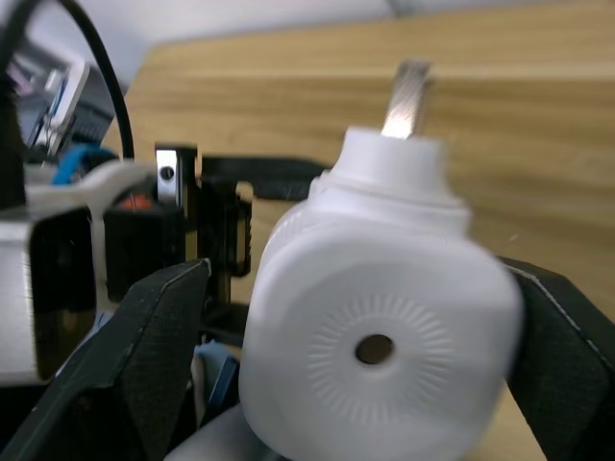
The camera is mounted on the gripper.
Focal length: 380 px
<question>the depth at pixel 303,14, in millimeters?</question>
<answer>Roughly 360 mm.</answer>
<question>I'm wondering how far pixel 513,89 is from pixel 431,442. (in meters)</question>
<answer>Roughly 0.223 m.</answer>
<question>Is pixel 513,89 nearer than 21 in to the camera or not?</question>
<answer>Yes.</answer>
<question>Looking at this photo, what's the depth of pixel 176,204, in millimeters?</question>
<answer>Roughly 133 mm.</answer>
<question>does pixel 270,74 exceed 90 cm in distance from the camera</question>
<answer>No.</answer>
